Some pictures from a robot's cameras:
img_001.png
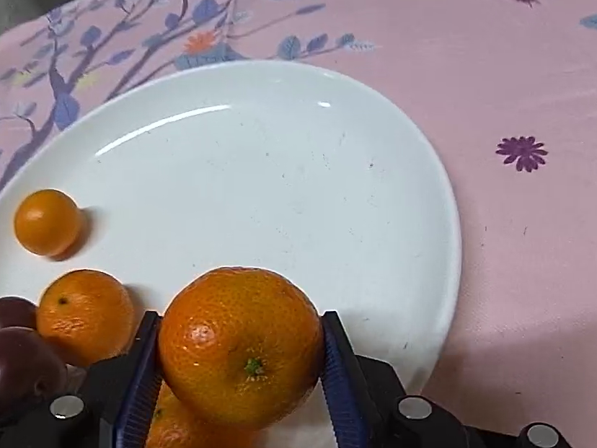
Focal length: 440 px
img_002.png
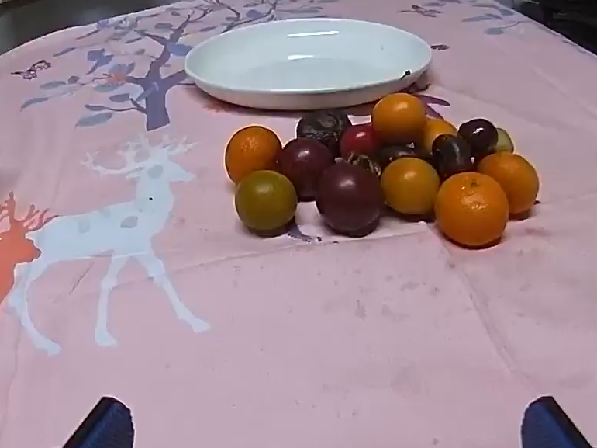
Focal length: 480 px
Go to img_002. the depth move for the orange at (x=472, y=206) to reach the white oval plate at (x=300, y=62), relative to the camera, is farther
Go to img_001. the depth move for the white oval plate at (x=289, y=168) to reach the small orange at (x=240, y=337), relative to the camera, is closer
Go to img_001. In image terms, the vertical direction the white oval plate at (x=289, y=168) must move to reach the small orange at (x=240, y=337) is down.
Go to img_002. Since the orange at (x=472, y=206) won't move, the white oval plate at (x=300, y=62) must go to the right in the image to meet it.
